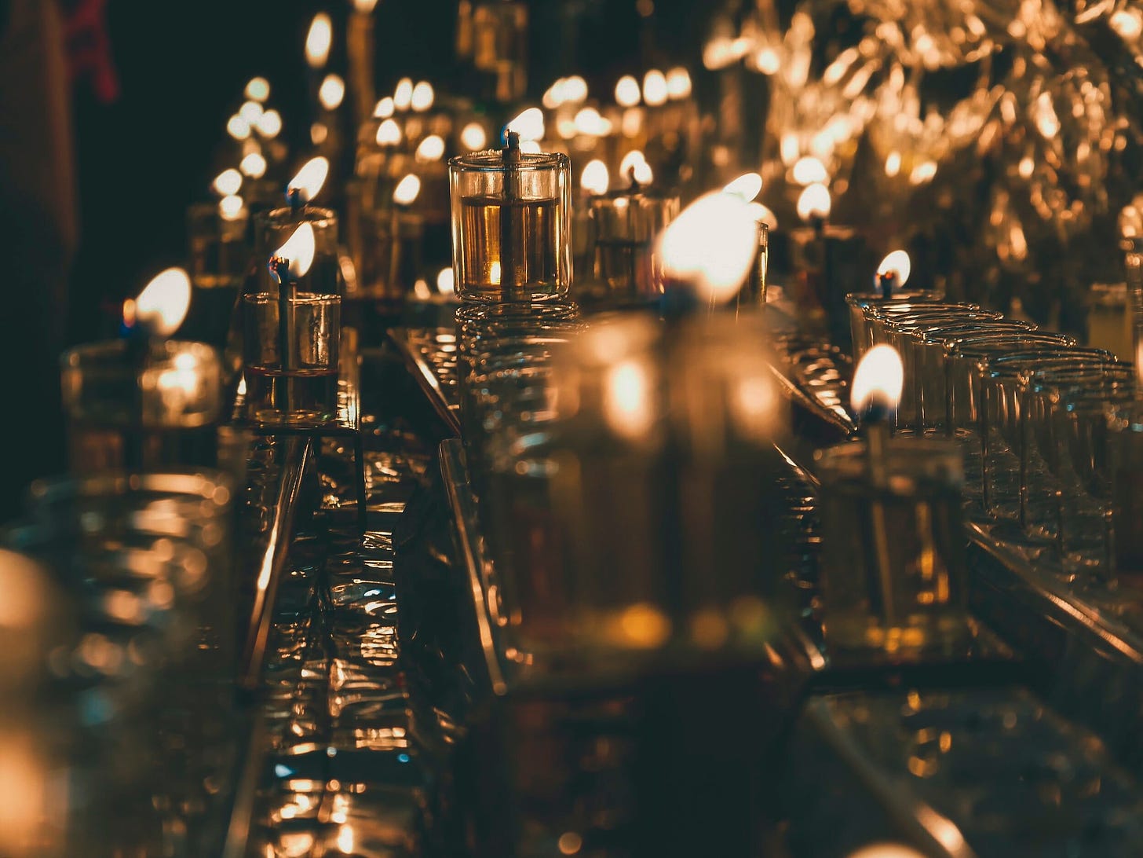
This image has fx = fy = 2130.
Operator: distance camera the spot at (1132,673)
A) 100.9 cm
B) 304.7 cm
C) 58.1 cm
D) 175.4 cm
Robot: C) 58.1 cm
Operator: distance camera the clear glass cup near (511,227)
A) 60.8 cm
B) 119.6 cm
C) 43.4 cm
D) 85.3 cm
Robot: D) 85.3 cm
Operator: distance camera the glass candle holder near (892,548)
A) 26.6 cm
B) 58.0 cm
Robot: B) 58.0 cm
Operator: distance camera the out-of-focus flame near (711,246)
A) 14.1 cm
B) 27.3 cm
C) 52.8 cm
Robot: C) 52.8 cm
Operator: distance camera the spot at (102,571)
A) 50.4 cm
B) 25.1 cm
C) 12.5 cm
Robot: A) 50.4 cm
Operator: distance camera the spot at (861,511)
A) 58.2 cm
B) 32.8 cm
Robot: A) 58.2 cm
